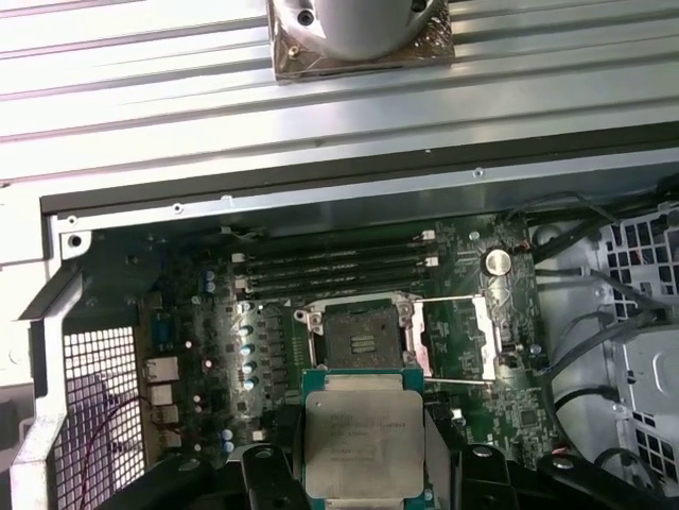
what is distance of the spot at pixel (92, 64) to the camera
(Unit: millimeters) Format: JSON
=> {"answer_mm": 375}
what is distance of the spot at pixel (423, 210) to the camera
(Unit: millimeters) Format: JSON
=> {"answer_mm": 306}
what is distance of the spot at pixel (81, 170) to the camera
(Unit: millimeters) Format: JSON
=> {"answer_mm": 370}
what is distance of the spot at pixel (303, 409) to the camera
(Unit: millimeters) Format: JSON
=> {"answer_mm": 154}
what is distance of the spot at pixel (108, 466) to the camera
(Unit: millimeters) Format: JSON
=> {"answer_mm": 252}
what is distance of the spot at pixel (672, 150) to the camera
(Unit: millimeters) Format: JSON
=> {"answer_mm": 189}
